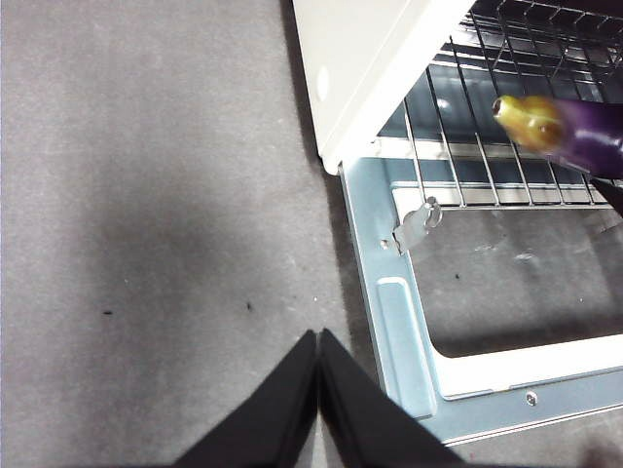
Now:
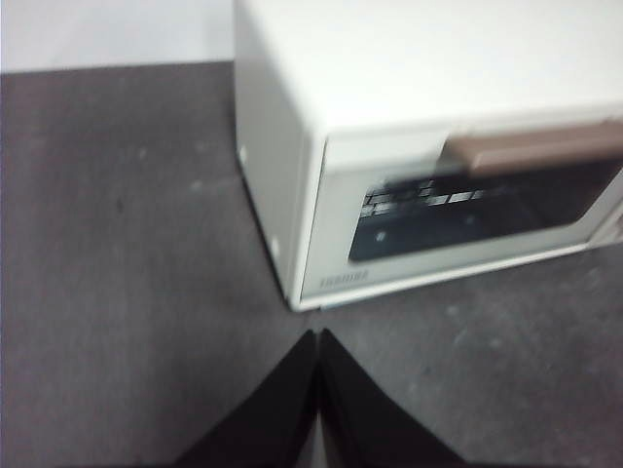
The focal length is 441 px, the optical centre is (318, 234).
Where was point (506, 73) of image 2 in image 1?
out of view
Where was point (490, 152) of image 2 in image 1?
out of view
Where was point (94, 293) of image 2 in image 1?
[69, 85]
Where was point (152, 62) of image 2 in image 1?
out of view
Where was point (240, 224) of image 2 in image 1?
[269, 44]
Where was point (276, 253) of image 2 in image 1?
[321, 92]
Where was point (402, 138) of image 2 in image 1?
out of view
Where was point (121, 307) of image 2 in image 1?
[103, 112]
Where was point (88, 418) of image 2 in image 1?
[49, 242]
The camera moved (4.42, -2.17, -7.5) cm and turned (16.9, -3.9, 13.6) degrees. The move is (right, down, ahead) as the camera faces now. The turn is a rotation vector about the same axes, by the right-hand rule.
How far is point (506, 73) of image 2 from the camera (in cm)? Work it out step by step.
Same point in image 1: out of view, so can't triangulate
Depth by eye ≈ 27.5 cm
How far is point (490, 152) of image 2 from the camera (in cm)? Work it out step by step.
Same point in image 1: out of view, so can't triangulate
Depth by eye ≈ 24.1 cm
